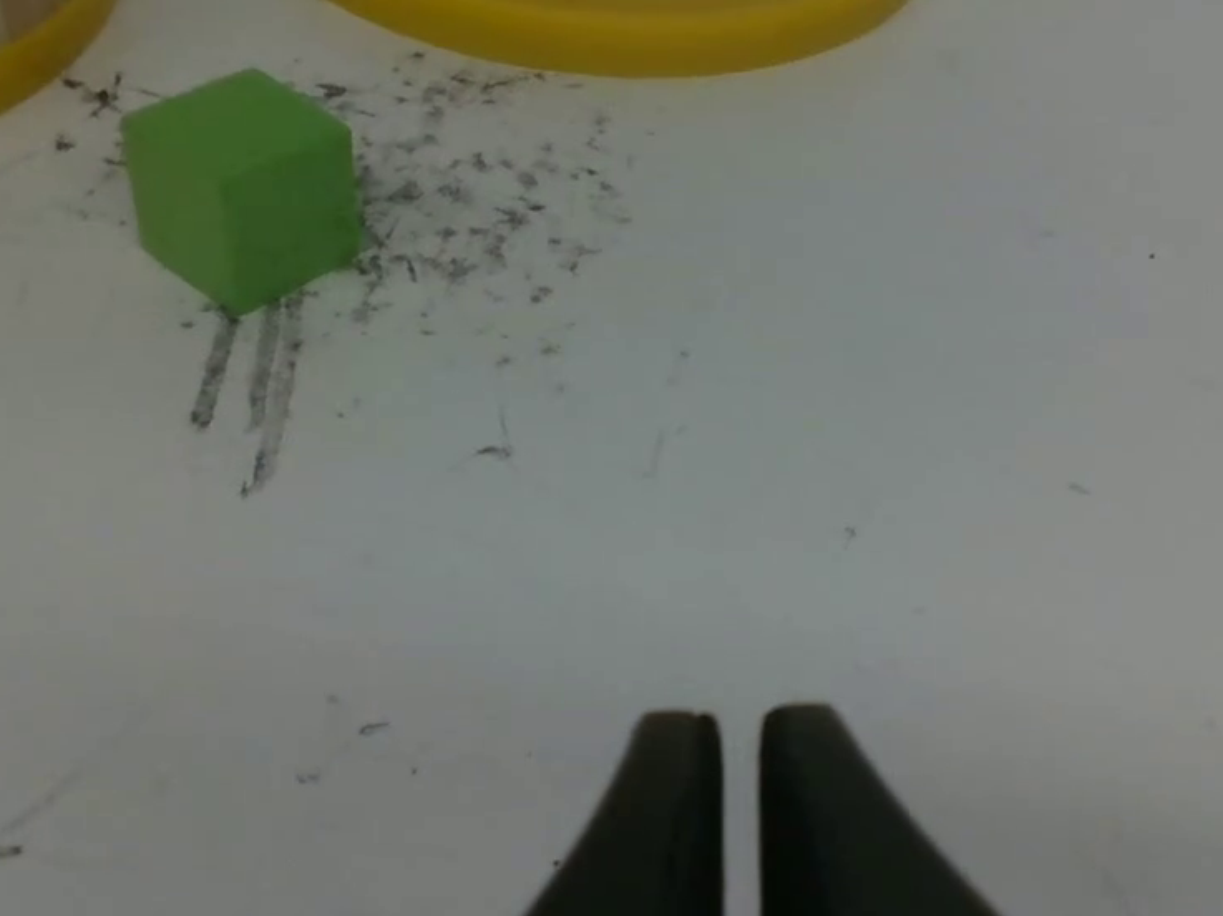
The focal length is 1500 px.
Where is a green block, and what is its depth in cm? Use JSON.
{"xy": [241, 153], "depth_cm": 31.1}
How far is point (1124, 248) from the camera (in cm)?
38.5
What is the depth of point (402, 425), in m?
0.308
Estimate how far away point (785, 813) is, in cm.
9.7
